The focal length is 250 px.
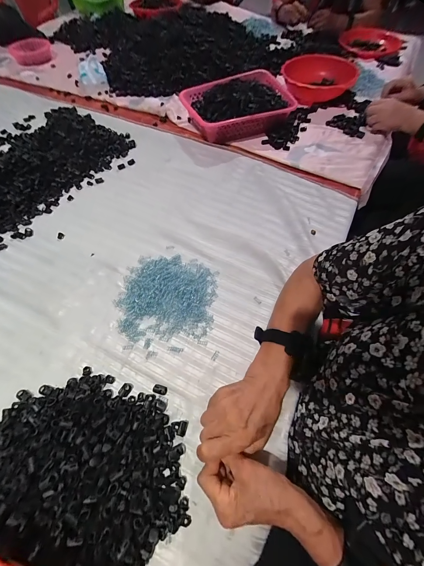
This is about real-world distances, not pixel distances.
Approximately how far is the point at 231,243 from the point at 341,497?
43.1cm

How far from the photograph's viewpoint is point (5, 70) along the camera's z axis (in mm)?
1000

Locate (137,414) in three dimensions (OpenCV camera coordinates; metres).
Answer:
(-0.107, 0.190, 0.358)

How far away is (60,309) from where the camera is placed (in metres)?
0.459

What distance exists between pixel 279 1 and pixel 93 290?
207.5cm

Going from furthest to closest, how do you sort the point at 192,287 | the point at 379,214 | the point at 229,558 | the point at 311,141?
the point at 379,214 → the point at 311,141 → the point at 192,287 → the point at 229,558

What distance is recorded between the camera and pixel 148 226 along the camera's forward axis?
56.8 centimetres

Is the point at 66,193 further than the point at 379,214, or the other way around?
the point at 379,214

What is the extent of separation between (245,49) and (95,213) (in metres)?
1.050

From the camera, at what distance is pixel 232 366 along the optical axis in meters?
0.407

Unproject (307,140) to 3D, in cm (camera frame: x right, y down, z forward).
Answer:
(29.3, -43.8, 76.4)

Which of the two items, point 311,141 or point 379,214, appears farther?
point 379,214

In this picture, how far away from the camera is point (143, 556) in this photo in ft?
0.950

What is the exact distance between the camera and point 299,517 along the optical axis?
0.250 m

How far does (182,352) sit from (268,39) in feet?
5.310

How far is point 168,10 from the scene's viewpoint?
1.061 meters

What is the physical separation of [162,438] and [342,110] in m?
1.081

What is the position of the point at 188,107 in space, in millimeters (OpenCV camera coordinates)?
(-68, -497, 703)

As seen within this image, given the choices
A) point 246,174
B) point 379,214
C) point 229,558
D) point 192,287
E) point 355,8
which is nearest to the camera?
point 229,558

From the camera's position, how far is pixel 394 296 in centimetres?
27.5

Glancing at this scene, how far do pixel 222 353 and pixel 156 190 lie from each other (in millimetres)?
454

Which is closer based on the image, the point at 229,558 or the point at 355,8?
the point at 229,558

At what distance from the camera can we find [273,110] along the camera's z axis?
28.68 inches
